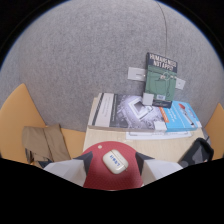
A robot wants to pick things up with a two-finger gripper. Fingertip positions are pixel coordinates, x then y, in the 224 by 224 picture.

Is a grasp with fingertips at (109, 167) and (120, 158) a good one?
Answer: No

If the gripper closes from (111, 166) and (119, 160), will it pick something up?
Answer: No

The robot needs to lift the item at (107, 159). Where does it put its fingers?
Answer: [[103, 170], [125, 155]]

